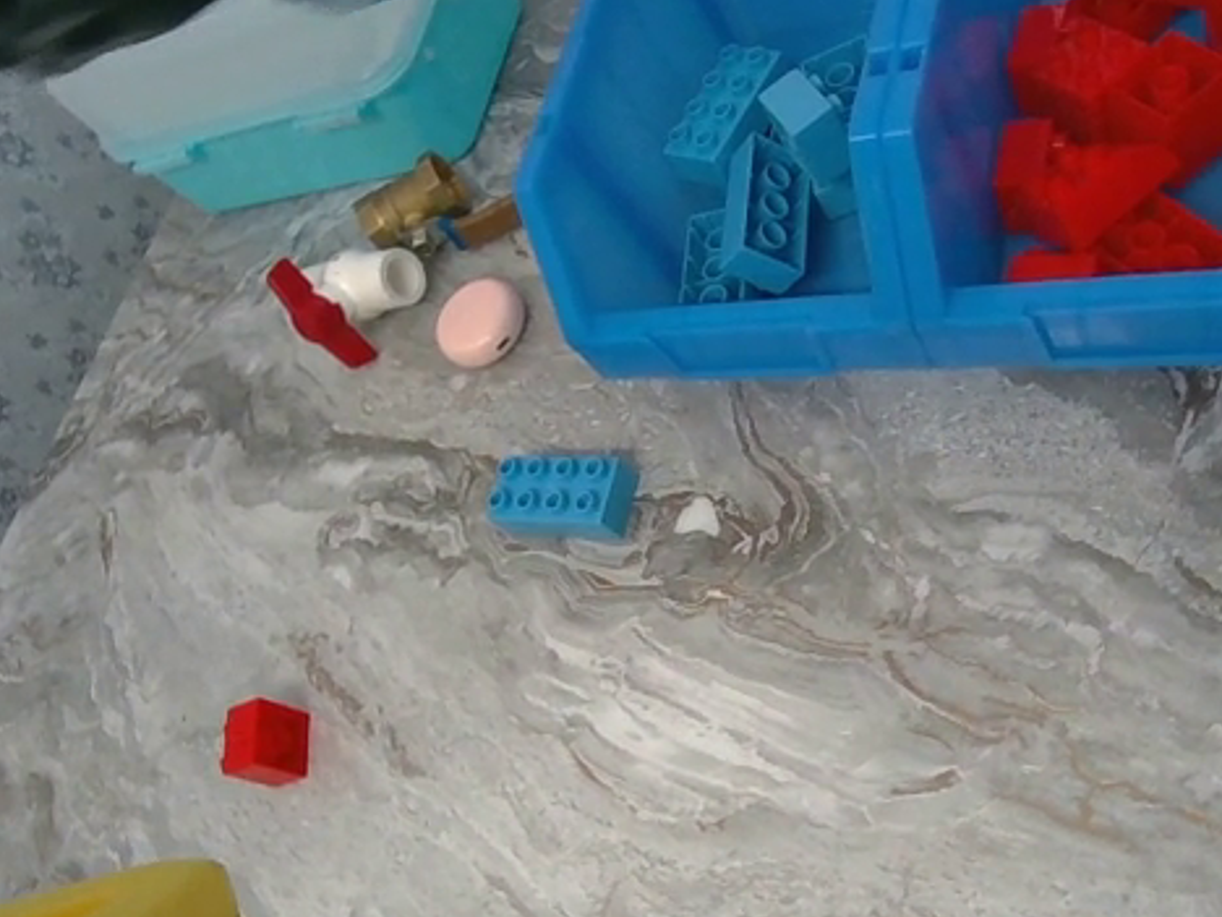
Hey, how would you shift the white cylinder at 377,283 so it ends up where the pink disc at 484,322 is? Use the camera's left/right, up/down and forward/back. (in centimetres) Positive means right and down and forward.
[+6, +3, -3]
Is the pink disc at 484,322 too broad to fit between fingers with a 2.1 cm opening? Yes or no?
yes
